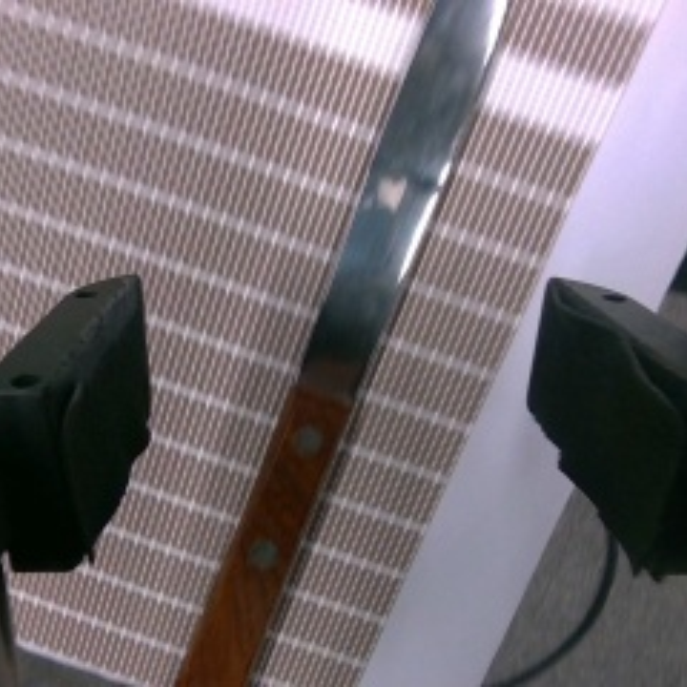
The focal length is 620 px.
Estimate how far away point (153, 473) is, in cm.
14.0
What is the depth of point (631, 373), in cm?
8.2
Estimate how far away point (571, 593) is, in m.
0.687
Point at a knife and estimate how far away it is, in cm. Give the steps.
Pixel: (342, 330)
Edge pixels: (313, 332), (374, 356)
Size in pixels = √((374 - 313)² + (356 - 332)²) = 66 px
True size ≈ 1.4 cm
Depth = focal length · true size / size in pixels = 620 · 1.4 / 66 = 13.2 cm
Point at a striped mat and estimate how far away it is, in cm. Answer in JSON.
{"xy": [121, 173], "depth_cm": 12.7}
